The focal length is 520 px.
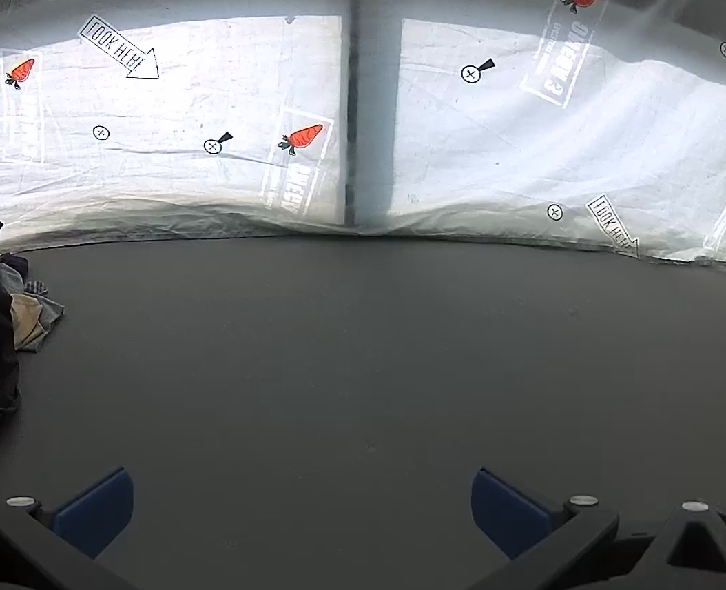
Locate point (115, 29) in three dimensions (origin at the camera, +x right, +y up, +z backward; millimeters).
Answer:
(-365, 424, -648)

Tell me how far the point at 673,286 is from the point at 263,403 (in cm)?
73.0

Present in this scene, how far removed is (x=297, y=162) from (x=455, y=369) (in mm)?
425

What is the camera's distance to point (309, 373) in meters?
0.569

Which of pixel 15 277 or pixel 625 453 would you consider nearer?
pixel 625 453

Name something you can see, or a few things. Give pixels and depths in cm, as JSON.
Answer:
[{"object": "worktop", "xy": [372, 364], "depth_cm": 58.7}, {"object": "translucent white sheet", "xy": [545, 137], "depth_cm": 77.7}]

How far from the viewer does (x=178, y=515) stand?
39.7 centimetres

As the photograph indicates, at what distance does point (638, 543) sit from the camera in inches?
3.15

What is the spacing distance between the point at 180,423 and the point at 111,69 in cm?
57.5

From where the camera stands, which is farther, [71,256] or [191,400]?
[71,256]

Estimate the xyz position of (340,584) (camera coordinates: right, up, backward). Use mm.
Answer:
(-13, -225, -354)

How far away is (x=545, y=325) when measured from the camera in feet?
2.200

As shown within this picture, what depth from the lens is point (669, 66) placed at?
685 millimetres

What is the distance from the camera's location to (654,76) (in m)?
0.700

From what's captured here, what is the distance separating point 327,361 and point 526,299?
0.319 meters

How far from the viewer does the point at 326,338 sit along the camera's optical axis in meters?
0.625

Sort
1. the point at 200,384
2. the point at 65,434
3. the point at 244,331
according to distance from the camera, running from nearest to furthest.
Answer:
the point at 65,434 → the point at 200,384 → the point at 244,331

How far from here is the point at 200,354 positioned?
1.922 ft
